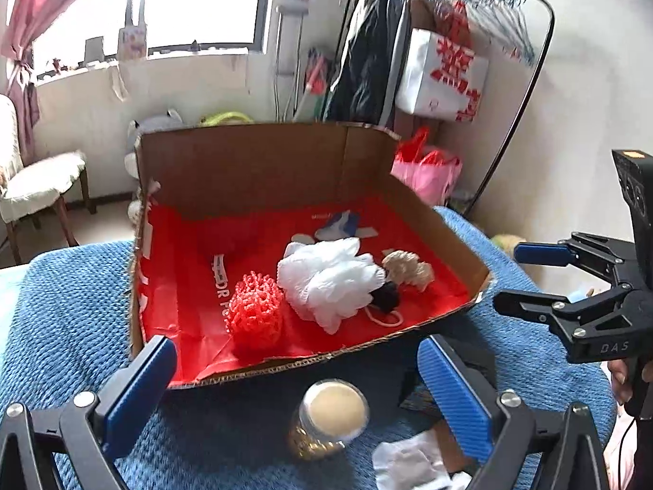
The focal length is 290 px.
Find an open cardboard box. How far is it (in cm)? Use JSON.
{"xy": [248, 151], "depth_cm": 36.8}
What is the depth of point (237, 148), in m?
0.359
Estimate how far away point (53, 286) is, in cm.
26.6
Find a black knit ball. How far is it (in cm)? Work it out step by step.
Location: (387, 295)
Edge pixels: (373, 307), (397, 290)
Span in pixels = √((397 - 373)² + (307 - 290)²) = 29 px
Physical span ≈ 3.1 cm
Distance = focal length · physical span / span in pixels = 290 · 3.1 / 29 = 31.0 cm
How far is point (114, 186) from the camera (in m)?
1.628
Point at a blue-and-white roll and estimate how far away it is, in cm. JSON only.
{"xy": [344, 223], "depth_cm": 40.4}
